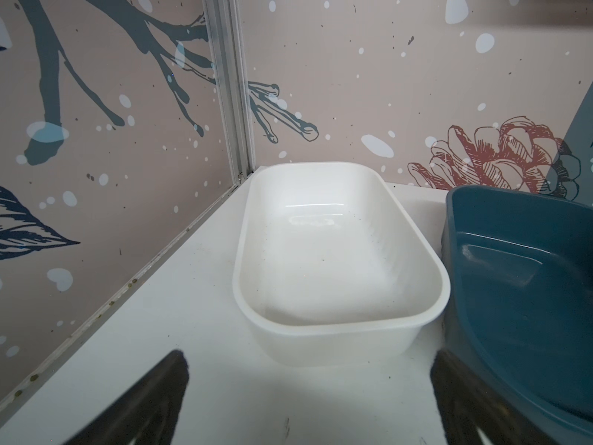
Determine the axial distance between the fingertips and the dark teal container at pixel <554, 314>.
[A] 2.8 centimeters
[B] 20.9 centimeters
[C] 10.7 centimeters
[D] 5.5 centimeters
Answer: C
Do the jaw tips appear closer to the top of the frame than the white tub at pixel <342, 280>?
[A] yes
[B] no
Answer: B
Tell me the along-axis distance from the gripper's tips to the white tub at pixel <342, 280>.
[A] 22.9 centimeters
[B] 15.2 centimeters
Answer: B
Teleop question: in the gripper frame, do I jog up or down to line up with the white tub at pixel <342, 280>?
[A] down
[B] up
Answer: A
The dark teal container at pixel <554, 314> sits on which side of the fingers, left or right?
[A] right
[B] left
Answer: A
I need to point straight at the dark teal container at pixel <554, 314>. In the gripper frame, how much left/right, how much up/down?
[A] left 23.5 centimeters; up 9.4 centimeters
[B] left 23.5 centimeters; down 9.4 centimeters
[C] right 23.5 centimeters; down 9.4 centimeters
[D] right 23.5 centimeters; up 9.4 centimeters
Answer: C
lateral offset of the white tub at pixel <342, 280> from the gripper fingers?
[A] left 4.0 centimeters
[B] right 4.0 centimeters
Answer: B
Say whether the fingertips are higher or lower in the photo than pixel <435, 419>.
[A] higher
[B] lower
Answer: A
